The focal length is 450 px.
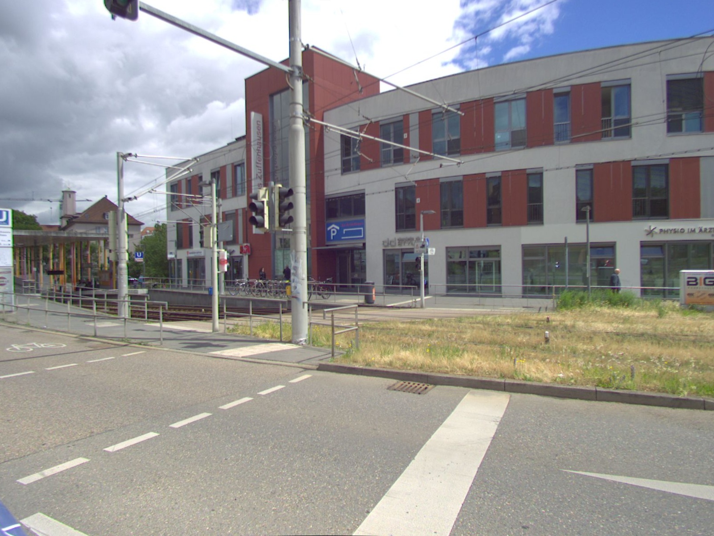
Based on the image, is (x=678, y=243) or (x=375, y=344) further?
(x=678, y=243)

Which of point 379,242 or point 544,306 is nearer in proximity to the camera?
point 544,306

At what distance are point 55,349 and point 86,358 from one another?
1738 mm

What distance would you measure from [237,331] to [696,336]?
11.7m

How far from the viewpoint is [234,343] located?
10.5 metres

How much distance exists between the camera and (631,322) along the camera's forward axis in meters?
13.1

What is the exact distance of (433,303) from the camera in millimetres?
22871

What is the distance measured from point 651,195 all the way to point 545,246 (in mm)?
5265

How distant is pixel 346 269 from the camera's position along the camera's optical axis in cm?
3236

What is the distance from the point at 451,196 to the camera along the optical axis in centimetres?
2590

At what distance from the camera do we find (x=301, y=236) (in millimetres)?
9490

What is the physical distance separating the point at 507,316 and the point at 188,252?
35.0 m

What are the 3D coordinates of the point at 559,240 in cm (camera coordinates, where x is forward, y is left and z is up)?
(2374, -1041, 140)

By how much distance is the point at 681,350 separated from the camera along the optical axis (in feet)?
28.0

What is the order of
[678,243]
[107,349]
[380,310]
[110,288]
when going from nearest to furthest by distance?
1. [107,349]
2. [380,310]
3. [678,243]
4. [110,288]

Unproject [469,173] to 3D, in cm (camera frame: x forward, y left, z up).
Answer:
(2528, -621, 515)

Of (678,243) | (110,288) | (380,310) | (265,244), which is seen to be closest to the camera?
(380,310)

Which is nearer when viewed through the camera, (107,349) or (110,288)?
(107,349)

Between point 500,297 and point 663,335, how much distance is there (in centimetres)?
946

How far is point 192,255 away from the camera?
140 ft

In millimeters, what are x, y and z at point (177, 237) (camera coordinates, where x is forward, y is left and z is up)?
(45034, 18653, 3024)

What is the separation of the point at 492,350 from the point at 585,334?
3.50 m

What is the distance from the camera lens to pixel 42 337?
38.5 feet
